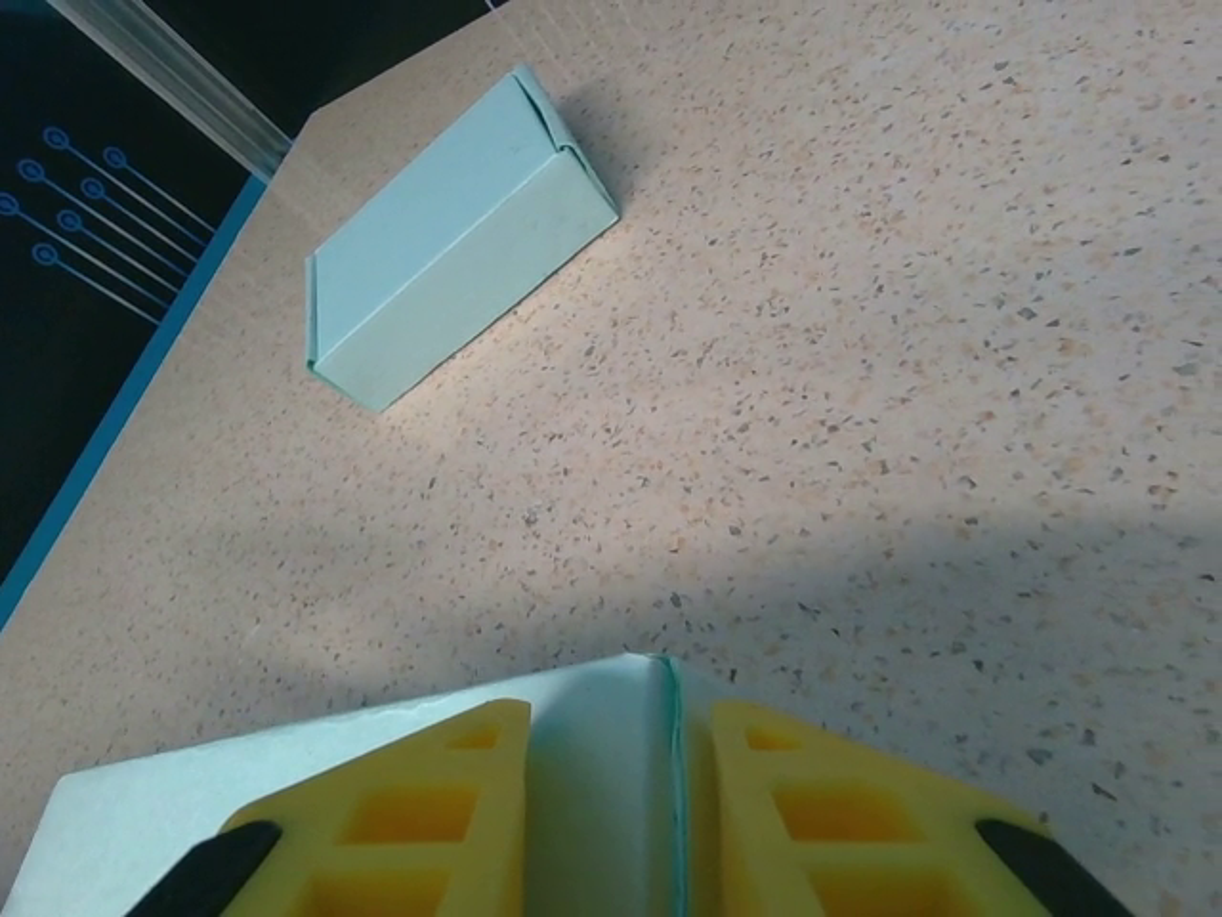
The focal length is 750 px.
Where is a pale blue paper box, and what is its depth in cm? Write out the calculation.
Location: (503, 199)
Edge pixels: (307, 358), (573, 138)
Span in pixels = √((573 − 307)² + (358 − 138)²) = 345 px
True span ≈ 15.3 cm
Distance = focal length × true span ÷ span in pixels = 750 × 15.3 ÷ 345 = 33.3 cm
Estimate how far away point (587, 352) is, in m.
0.30
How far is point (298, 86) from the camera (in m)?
0.69
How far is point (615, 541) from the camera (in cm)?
24.2
